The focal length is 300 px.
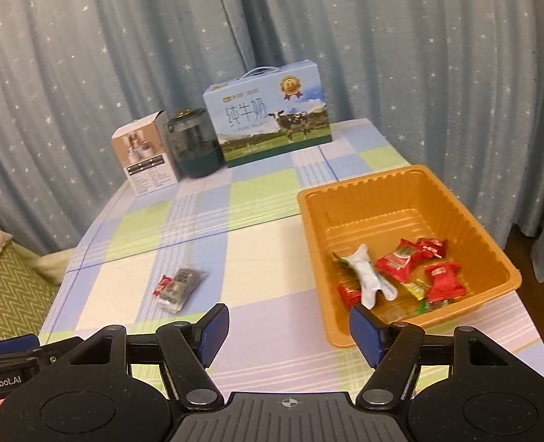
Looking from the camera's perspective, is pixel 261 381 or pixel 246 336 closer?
pixel 261 381

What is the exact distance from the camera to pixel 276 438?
0.143ft

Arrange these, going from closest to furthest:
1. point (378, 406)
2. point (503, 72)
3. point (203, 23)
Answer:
point (378, 406), point (203, 23), point (503, 72)

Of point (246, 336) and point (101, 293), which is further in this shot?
point (101, 293)

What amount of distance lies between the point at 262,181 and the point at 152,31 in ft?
2.001

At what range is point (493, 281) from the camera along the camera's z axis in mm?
263

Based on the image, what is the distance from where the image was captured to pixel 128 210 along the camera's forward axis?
0.728 metres

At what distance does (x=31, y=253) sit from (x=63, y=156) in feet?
1.975

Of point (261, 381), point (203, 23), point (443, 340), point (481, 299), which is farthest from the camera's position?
point (203, 23)

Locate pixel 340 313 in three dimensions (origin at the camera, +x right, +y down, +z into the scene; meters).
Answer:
(0.070, 0.095, 0.294)

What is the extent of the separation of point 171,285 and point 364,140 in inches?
21.39

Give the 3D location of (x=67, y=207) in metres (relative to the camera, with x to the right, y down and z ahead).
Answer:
(-0.895, -0.070, 1.095)

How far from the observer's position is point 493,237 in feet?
3.675

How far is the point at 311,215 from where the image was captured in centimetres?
43.3

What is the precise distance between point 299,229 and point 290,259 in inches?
2.64

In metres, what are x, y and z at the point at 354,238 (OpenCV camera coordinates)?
(0.123, 0.026, 0.440)

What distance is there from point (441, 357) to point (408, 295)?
0.282m

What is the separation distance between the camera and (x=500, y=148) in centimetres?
89.8

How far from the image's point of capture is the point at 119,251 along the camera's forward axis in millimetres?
587

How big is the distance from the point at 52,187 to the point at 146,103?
60.8 centimetres

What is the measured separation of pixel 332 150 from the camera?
0.691m

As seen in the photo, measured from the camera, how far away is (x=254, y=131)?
0.707 metres

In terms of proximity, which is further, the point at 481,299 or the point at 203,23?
the point at 203,23
